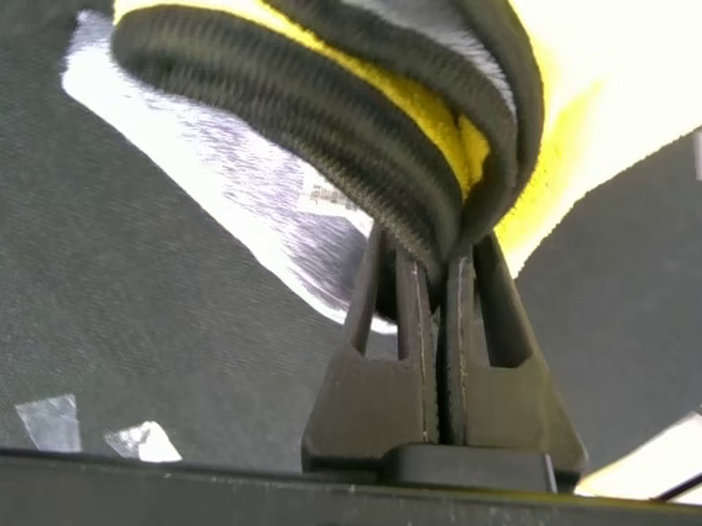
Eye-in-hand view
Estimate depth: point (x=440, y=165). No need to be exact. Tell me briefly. The z-distance from the camera to point (x=440, y=165) is 10 centimeters.
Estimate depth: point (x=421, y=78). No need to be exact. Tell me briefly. The z-distance from the camera to point (x=421, y=78) is 9 centimeters.
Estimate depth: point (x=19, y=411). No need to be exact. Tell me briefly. The z-distance from the camera to point (x=19, y=411) is 19 centimeters.
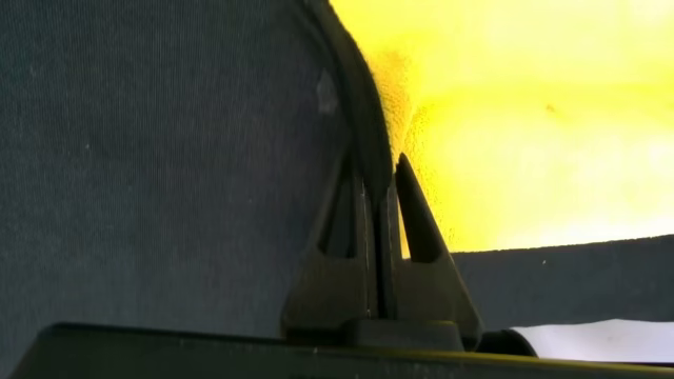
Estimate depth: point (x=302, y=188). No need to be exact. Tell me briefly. The z-distance from the camera to point (x=302, y=188) is 24 centimeters.
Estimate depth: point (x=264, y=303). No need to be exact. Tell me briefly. The z-distance from the camera to point (x=264, y=303) is 26 centimeters.
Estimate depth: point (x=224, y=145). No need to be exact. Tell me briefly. The z-distance from the camera to point (x=224, y=145) is 21 centimeters.
